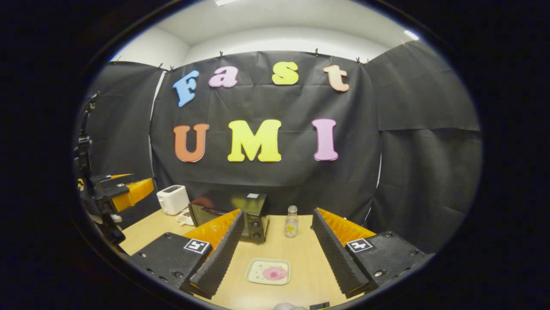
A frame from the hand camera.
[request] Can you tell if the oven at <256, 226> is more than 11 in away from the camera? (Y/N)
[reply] Y
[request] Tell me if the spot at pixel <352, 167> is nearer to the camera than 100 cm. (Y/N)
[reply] Y
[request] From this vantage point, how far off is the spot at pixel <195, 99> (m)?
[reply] about 0.789 m
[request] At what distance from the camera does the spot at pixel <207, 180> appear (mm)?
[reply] about 858 mm
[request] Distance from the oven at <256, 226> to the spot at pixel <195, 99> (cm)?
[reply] about 100.0 cm
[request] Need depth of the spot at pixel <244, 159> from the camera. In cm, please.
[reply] about 88.9 cm
